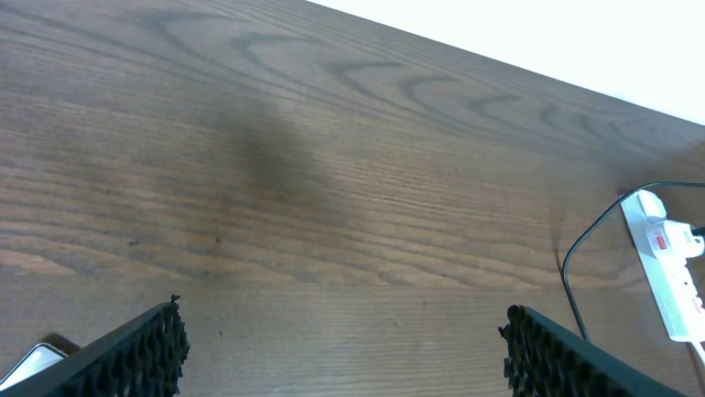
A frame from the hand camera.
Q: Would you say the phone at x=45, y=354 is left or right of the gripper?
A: left
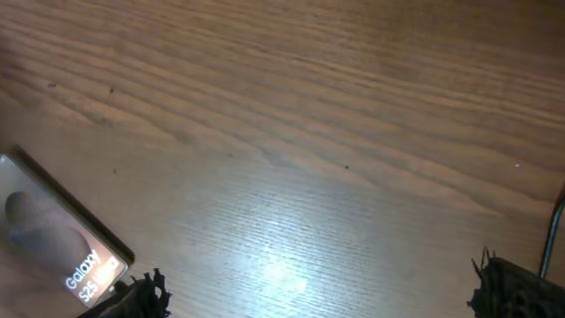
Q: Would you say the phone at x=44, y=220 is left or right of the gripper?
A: left
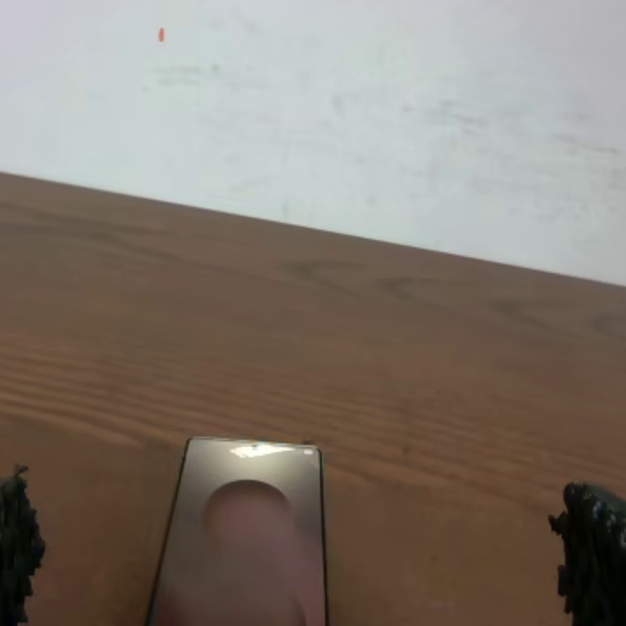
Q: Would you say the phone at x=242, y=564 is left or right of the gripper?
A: left
